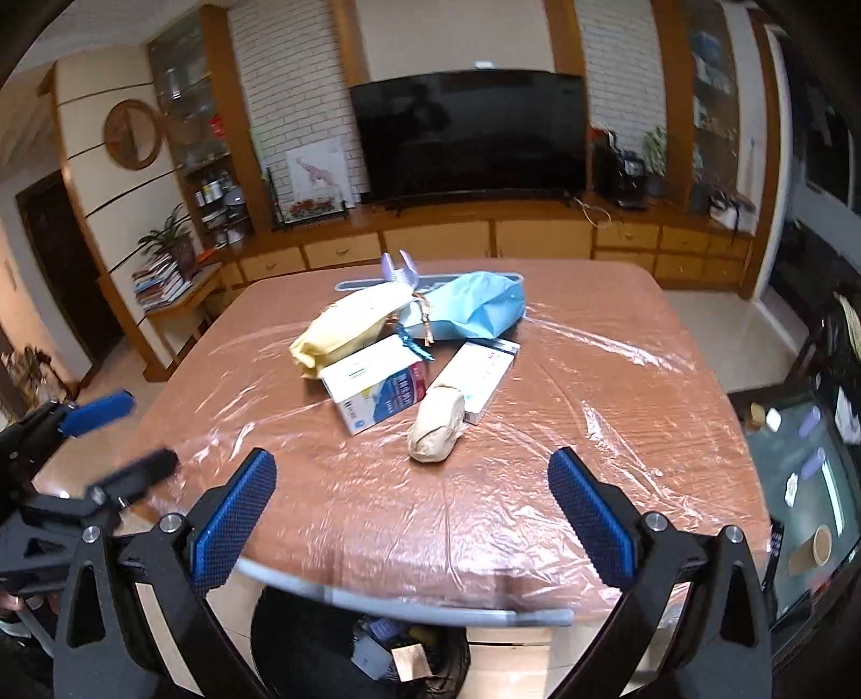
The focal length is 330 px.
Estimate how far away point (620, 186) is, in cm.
142.9
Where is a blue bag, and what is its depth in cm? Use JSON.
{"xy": [479, 304], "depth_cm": 30.1}
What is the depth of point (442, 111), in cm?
133.3
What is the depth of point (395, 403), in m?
0.277
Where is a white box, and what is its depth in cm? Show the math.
Pixel: (372, 384)
Edge pixels: (335, 403), (422, 360)
Size in the image = √((422 − 335)² + (403 − 360)²) = 97 px
Actual size ≈ 7.7 cm
Distance = focal length × actual size ÷ size in the image = 330 × 7.7 ÷ 97 = 26.2 cm
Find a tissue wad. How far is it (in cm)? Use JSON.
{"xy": [437, 426], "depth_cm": 21.3}
